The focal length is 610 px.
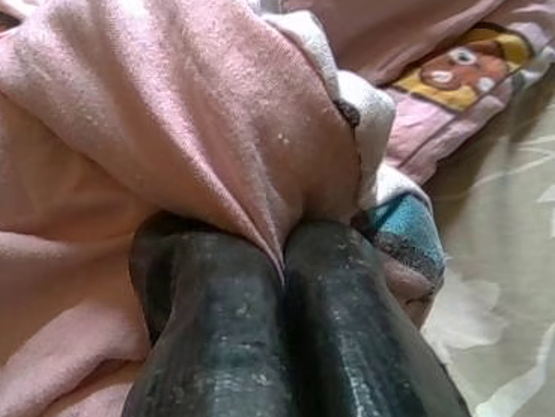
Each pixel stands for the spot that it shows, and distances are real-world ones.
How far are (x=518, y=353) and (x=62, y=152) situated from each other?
240 millimetres

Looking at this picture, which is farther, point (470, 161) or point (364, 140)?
point (470, 161)

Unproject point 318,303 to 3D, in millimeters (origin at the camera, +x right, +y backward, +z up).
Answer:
(4, -68, -11)

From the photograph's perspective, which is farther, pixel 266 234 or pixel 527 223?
pixel 527 223

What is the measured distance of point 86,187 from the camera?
0.109 meters

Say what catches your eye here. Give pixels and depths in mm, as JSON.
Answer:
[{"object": "quilt", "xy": [178, 62], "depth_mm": 89}]

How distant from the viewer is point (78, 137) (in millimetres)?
98

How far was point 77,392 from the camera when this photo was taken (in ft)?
0.359

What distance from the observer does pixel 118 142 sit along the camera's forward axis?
9.2cm

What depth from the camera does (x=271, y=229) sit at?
0.277ft

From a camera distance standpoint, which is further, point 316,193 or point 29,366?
point 29,366

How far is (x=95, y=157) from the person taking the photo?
9.8cm

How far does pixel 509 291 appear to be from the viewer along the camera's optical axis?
11.51 inches

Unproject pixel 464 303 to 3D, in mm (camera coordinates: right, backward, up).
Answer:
(89, -291, -45)

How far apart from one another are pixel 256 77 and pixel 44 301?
0.067 metres

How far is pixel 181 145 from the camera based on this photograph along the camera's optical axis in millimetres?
84

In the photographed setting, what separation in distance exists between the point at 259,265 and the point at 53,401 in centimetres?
6.1

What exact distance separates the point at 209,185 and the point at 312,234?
0.016 m
